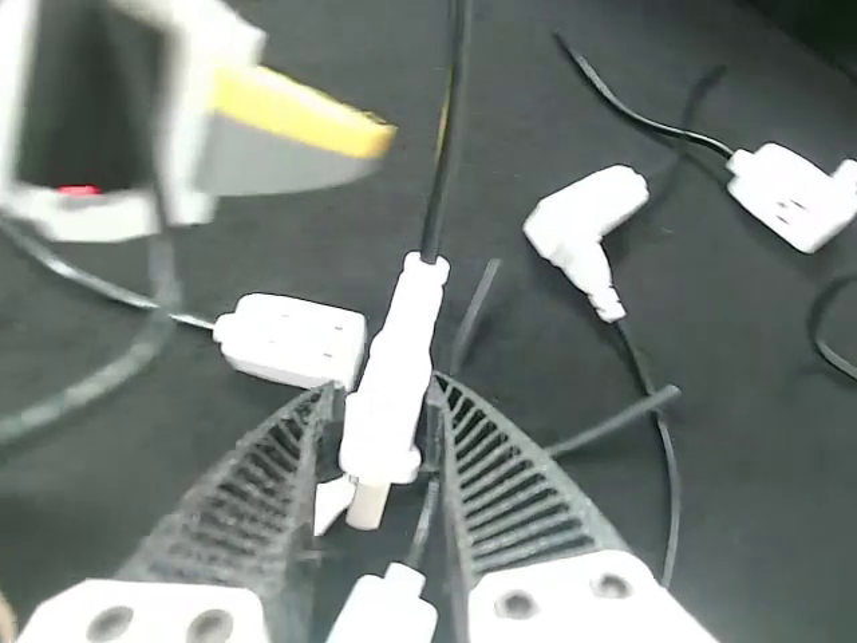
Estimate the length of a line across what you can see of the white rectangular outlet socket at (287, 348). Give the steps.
Real size ≈ 3.3 cm
Edges: (281, 382), (297, 299)
Size in the image = √((297 − 281)² + (382 − 299)²) = 85 px
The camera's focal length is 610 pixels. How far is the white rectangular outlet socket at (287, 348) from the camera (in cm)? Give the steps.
Depth = focal length × real size ÷ size in the image = 610 × 3.3 ÷ 85 = 23.7 cm
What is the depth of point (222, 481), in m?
0.094
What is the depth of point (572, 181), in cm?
31.2
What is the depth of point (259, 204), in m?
0.285
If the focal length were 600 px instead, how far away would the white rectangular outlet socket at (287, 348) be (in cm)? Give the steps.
Depth = focal length × real size ÷ size in the image = 600 × 3.3 ÷ 85 = 23.3 cm
